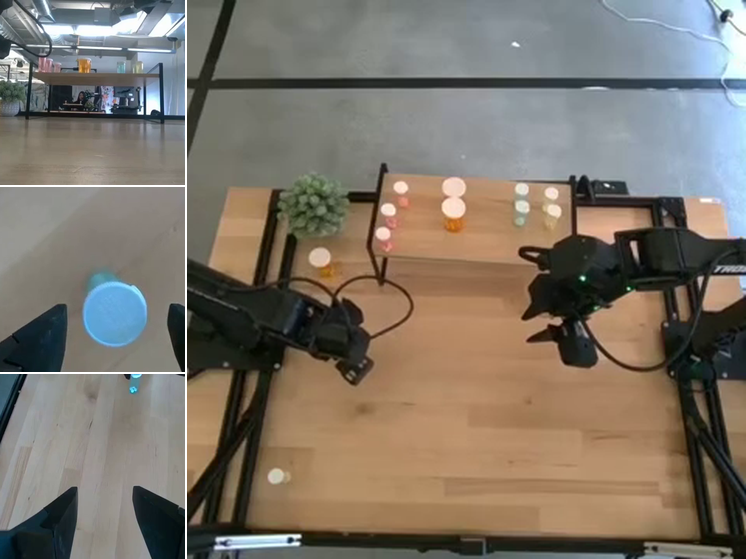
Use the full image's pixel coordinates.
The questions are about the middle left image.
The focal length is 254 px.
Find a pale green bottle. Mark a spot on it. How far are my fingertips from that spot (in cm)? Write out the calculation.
Where the fingertips would meet: at (115, 318), depth ≈ 11.0 cm
Pale green bottle: at (114, 313), depth ≈ 10.3 cm
Ahead = object depth - fingertip depth = 10.3 - 11.0 = -0.7 cm
Right of the fingertips ≈ -0.1 cm
Down from the fingertips ≈ -0.3 cm
Distance = sqrt(ahead^2 + right^2 + down^2) = sqrt((-0.7)^2 + (-0.1)^2 + (-0.3)^2) = 0.8 cm
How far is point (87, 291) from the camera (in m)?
0.163
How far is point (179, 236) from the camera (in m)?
0.161
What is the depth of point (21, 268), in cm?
16.0
